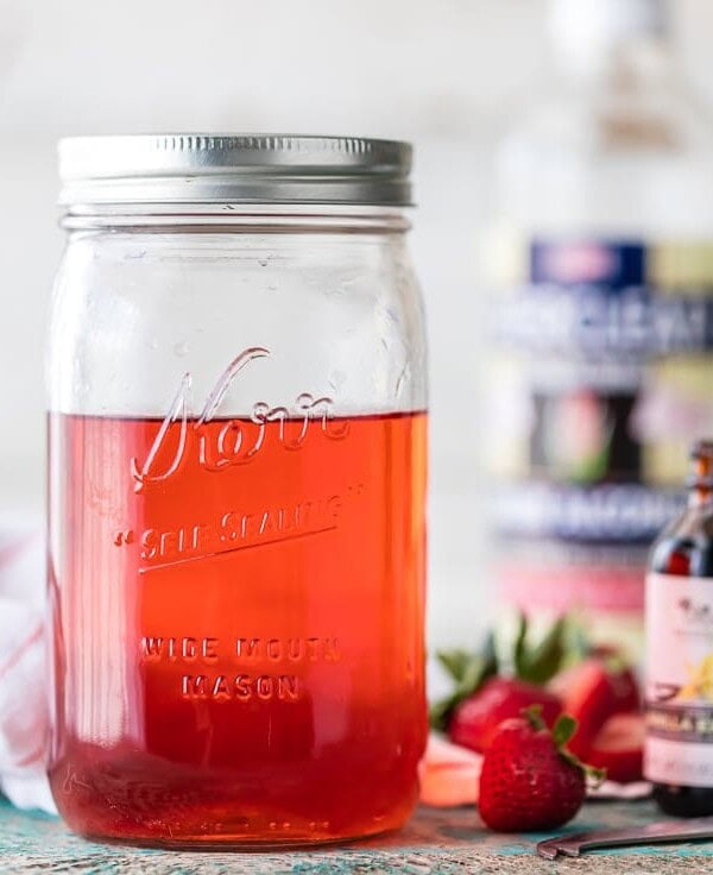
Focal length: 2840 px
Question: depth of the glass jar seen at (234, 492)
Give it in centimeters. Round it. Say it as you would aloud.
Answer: Seventy centimetres

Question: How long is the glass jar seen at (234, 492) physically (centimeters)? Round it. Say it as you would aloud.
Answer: Eighteen centimetres

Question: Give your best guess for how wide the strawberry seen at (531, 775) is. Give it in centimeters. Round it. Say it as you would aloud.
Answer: Three centimetres

